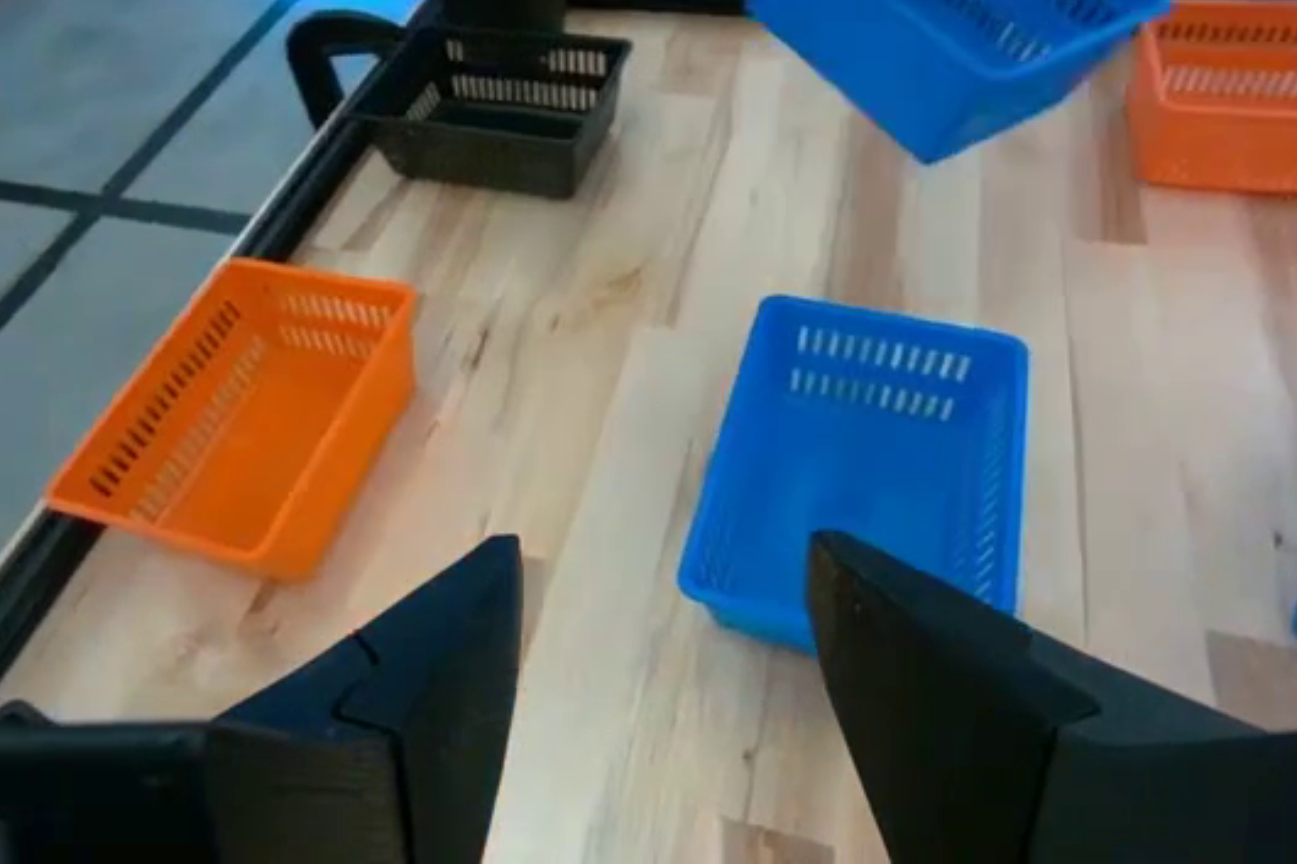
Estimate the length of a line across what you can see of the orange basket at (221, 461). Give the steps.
Actual size ~ 11.8 cm
Opposite edges: (153, 353), (366, 473)
Size in pixels = sqrt((366 - 153)**2 + (473 - 353)**2) = 244 px
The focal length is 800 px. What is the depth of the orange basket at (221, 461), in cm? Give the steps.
Depth = focal length * actual size / size in pixels = 800 * 11.8 / 244 = 38.7 cm
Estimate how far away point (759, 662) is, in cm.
32.5
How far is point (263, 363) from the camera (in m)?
0.434
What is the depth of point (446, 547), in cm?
36.8
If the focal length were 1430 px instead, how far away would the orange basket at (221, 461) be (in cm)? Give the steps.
Depth = focal length * actual size / size in pixels = 1430 * 11.8 / 244 = 69.2 cm
